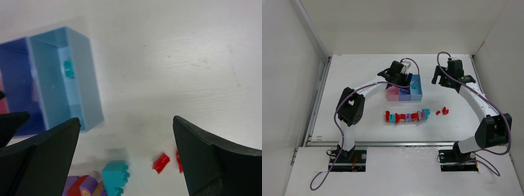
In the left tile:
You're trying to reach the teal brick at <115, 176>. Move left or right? left
